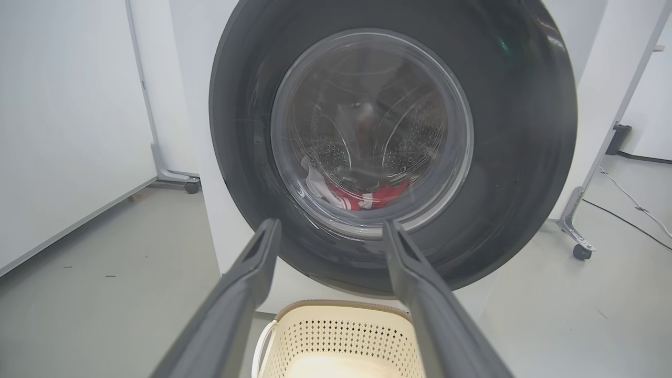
In this picture, how far from the camera is the clothes at (x=368, y=196)?
a: 28 cm b: 91 cm c: 51 cm
Answer: c
does the spot at pixel (x=326, y=307) sit further than 20 cm away from the lens
a: Yes b: No
Answer: a
depth from camera for the spot at pixel (x=64, y=319)
a: 101 cm b: 60 cm c: 36 cm d: 22 cm
Answer: b
Relative to the camera, is the spot at pixel (x=74, y=340) nearer than the spot at pixel (x=95, y=108)?
a: No b: Yes
Answer: b
Estimate the camera's range to the spot at pixel (x=515, y=139).
a: 18 cm b: 32 cm
Answer: b
Quick one: depth of the spot at pixel (x=291, y=309)?
a: 24 cm b: 12 cm c: 50 cm
Answer: c
